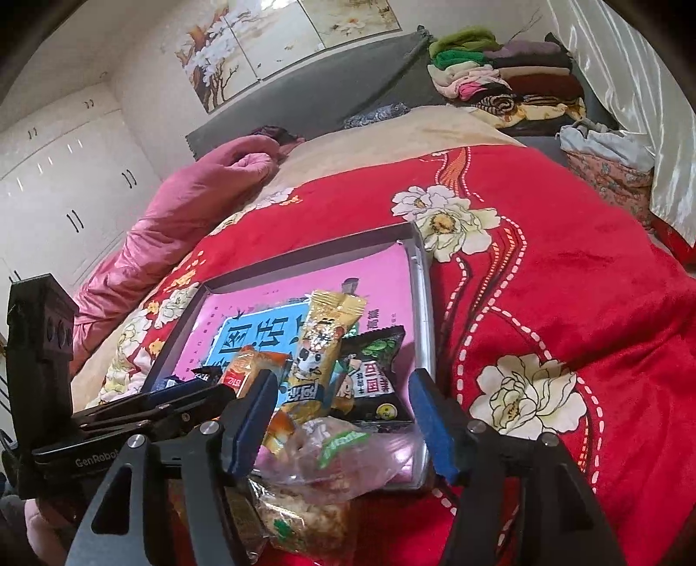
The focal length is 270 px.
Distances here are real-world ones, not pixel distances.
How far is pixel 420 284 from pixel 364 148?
738 mm

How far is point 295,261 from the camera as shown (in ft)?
0.997

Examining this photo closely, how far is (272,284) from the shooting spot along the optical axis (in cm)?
31.5

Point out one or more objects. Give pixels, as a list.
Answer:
- clear bag (331,457)

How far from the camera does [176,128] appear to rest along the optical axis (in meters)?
1.801

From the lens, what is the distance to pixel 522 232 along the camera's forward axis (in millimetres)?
203

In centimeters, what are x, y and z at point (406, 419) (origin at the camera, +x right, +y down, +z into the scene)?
(3.4, 6.3, 13.5)

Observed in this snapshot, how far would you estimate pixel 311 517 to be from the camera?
9.9 cm

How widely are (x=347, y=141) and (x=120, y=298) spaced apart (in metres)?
1.043

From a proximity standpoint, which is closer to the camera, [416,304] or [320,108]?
[416,304]

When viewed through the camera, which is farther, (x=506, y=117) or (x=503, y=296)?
(x=506, y=117)

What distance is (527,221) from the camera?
212 millimetres

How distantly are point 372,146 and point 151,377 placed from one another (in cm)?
84.4

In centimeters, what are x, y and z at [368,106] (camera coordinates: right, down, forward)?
(16.3, -136.8, 146.9)

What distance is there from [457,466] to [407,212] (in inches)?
12.50

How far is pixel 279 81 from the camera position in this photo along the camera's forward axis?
1466 mm

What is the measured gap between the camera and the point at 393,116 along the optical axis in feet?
4.162

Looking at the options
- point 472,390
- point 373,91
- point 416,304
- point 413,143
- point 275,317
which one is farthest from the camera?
point 373,91
